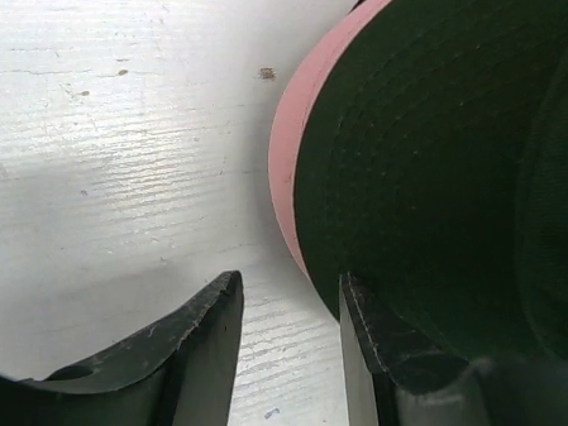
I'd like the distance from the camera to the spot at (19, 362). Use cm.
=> 17.0
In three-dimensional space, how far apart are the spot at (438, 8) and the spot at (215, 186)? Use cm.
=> 11.0
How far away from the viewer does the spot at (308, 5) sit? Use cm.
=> 21.1
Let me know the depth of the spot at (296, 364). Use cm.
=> 21.1
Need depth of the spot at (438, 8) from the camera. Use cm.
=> 11.3
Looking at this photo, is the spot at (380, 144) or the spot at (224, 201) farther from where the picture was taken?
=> spot at (224, 201)
